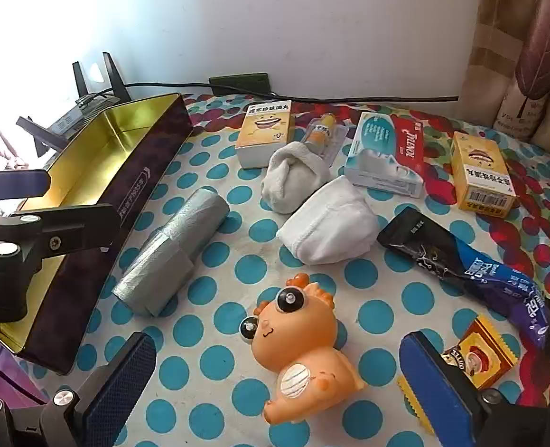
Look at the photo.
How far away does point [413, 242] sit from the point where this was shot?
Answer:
19.4 cm.
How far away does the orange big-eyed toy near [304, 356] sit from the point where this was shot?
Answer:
13.5 cm.
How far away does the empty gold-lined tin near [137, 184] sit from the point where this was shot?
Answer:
26.9 cm.
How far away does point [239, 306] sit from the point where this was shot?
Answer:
19.9 cm.
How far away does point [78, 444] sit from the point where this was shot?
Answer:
4.2 cm.
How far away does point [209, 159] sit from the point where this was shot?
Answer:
31.5 cm.
